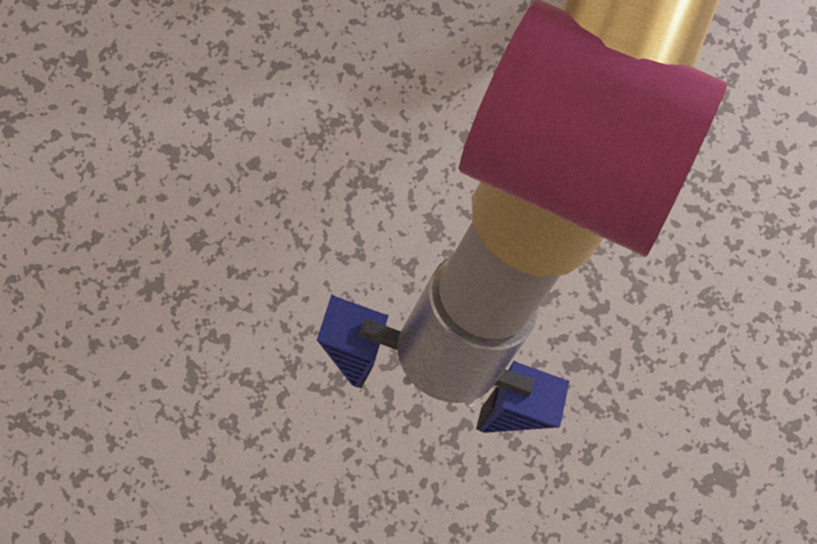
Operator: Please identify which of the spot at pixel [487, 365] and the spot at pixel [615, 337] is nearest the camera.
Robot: It looks like the spot at pixel [487, 365] is nearer.
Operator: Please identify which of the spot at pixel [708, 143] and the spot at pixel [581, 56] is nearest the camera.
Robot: It looks like the spot at pixel [581, 56] is nearer.
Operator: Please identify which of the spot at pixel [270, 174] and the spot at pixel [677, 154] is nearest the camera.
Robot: It looks like the spot at pixel [677, 154] is nearer.
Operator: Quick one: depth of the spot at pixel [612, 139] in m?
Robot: That's 0.617 metres.
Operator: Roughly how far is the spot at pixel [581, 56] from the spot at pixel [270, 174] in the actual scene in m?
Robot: Just about 0.686 metres.
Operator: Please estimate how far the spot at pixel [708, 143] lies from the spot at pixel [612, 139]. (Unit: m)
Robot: Estimated: 0.698 metres.
